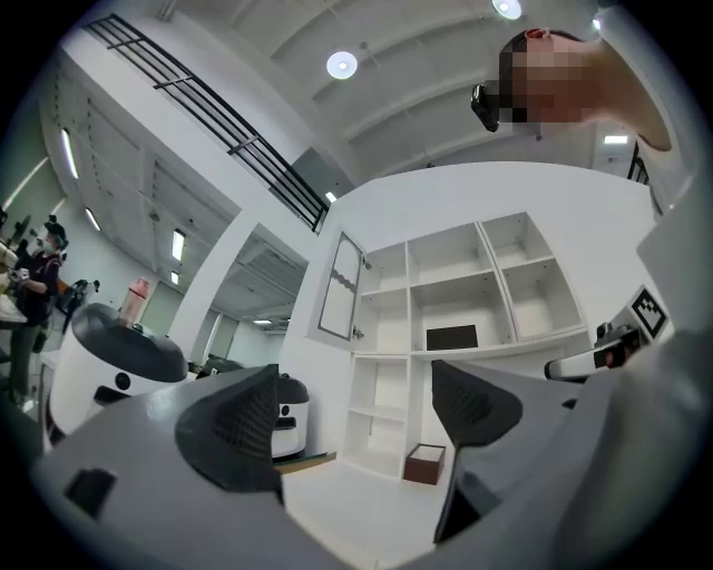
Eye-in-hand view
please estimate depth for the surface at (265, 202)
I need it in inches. 63.6 in
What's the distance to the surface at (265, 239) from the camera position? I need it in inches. 69.5 in
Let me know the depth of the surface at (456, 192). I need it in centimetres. 126.5 cm
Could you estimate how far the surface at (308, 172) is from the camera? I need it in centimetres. 370.7 cm
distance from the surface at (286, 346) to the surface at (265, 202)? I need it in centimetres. 155.4 cm
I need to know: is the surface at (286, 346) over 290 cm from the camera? nope
